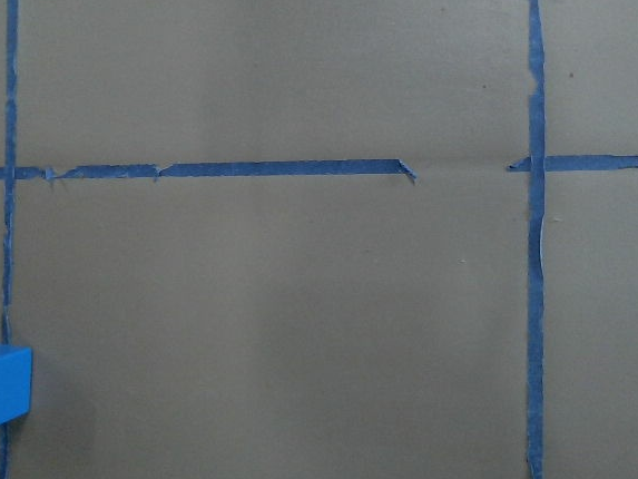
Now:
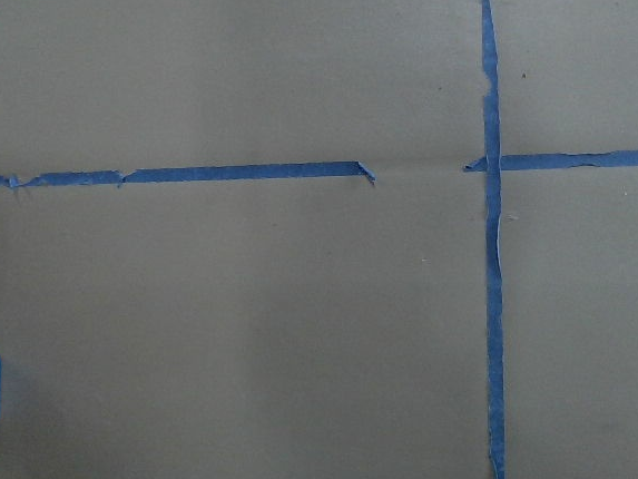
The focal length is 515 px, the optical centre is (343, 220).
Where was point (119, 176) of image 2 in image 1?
[156, 170]
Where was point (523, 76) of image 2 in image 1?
[571, 75]
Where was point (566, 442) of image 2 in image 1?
[606, 448]
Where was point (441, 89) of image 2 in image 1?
[485, 87]
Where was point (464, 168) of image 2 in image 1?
[508, 168]
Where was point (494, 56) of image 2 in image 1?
[541, 54]
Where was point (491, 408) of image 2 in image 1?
[530, 411]
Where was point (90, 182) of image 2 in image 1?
[126, 175]
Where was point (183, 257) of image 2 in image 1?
[219, 253]
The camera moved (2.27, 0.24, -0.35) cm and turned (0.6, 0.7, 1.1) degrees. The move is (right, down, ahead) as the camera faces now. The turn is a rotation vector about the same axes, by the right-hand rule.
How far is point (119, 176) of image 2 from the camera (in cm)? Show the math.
Match in image 1: (156, 170)
Lens distortion: small
Corrected for the turn = (156, 170) rotated by (-0.6, -0.7, -1.1) degrees = (148, 179)
Shift in x = 148 - 119 = 29 px
Pixels from centre = 148 - 343 = -195 px
Depth = (focal length × move right - pixels from centre × move ahead) / shift = (515 × 2.27 - (-195) × (-0.35)) / 29 = (1169.05 - 68.25) / 29 = 1100.8 / 29 = 38.0 cm
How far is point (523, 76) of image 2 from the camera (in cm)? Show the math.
Match in image 1: (571, 75)
Lens distortion: small
Corrected for the turn = (571, 75) rotated by (-0.6, -0.7, -1.1) degrees = (560, 77)
Shift in x = 560 - 523 = 37 px
Pixels from centre = 560 - 343 = 217 px
Depth = (focal length × move right - pixels from centre × move ahead) / shift = (515 × 2.27 - 217 × (-0.35)) / 37 = (1169.05 - (-75.95)) / 37 = 1245 / 37 = 33.6 cm
